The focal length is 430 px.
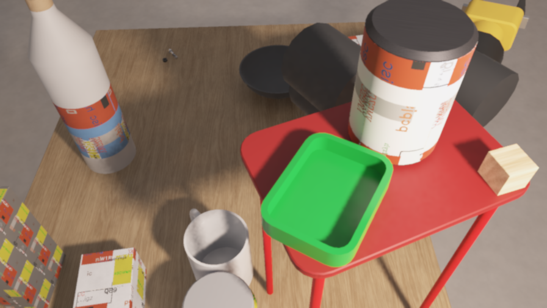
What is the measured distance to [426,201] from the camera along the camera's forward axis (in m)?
0.324

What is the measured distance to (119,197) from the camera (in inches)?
28.13

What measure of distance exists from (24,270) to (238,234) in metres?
0.274

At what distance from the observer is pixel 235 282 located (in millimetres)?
500

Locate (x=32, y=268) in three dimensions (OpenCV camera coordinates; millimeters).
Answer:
(-314, 149, 559)

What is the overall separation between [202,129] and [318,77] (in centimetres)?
37.2

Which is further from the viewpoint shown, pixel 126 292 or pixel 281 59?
pixel 281 59

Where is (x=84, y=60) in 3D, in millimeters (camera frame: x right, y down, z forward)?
(-260, -129, 590)

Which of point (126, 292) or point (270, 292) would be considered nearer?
point (126, 292)

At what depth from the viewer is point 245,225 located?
55.8 centimetres

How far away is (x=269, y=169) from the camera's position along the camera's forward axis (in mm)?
347

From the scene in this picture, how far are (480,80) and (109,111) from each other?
52.9 cm

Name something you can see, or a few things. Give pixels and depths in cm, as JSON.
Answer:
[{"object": "bottle", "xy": [79, 87], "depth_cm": 60.7}, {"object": "can", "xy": [409, 76], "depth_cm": 27.6}, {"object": "mug", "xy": [218, 244], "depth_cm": 63.8}, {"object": "tray", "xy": [326, 198], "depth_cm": 32.4}]

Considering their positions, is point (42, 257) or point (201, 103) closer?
point (42, 257)

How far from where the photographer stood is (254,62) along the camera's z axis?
89.9 centimetres

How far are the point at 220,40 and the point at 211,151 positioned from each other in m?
0.343

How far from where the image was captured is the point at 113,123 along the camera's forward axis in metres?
0.687

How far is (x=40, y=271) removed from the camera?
22.78 inches
